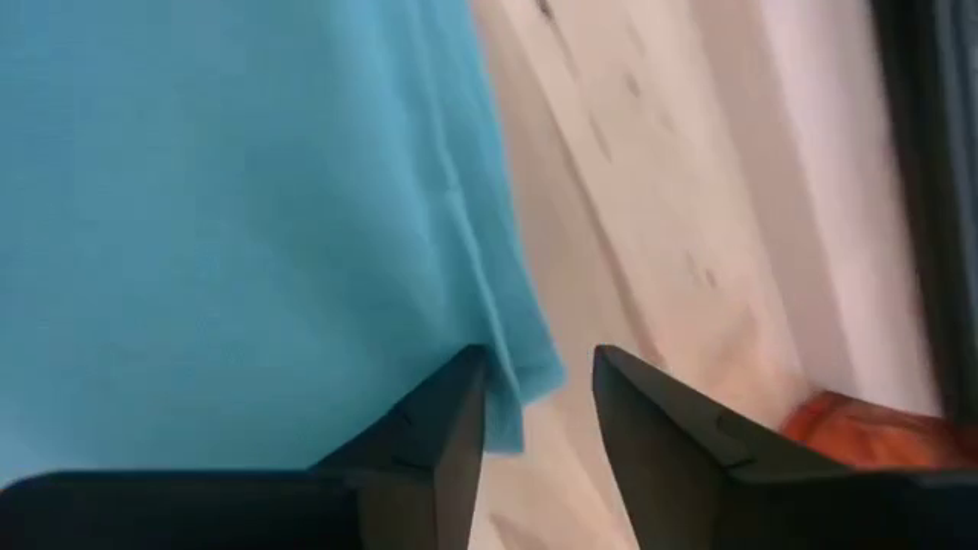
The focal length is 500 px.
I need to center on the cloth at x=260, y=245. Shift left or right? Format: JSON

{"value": "left"}

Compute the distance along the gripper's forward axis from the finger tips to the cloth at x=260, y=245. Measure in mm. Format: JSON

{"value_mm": 5}

